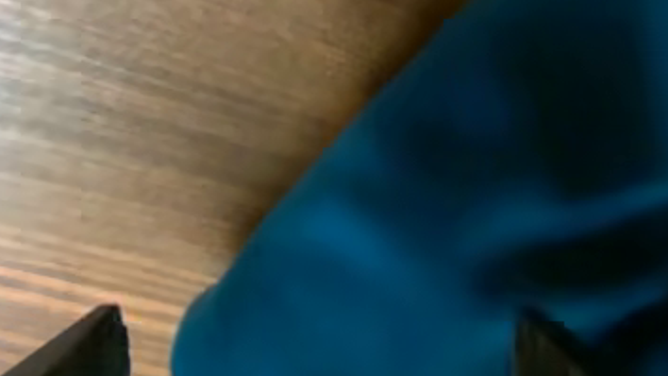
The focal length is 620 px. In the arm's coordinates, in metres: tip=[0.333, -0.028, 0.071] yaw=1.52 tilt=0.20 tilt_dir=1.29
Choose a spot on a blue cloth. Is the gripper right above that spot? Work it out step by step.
Blue cloth: at (610, 153)
Spot straight below the gripper: (261, 97)
Error right in the picture ~ 0.106 m
Error up in the picture ~ -0.024 m
Picture right, in the arm's axes = (cos(yaw), sin(yaw)) = (cos(1.52), sin(1.52)) = (0.051, 0.999)
Picture up, in the arm's axes = (-sin(yaw), cos(yaw)) = (-0.999, 0.051)
Move = error right * picture right + error up * picture up = 0.106 * (0.051, 0.999) + (-0.024) * (-0.999, 0.051) = (0.029, 0.105) m
New position = tip + move = (0.333, -0.028) + (0.029, 0.105) = (0.362, 0.077) m
Length of the move = sqrt(0.029**2 + 0.105**2) = 0.109 m
Lined up (within 0.02 m)? 0.109 >= 0.02, so no
